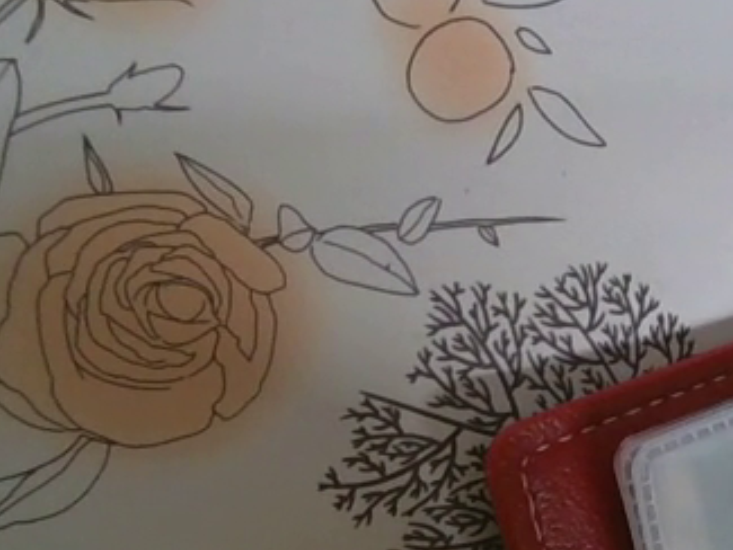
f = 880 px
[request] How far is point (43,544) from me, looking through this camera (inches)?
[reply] 3.5 in.
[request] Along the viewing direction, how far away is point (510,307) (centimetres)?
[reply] 9.7 cm.
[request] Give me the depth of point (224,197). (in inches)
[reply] 3.7 in.
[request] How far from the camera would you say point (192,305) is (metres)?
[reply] 0.092 m.
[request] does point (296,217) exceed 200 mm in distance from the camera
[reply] Nope.
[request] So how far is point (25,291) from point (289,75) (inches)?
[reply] 1.4 in.
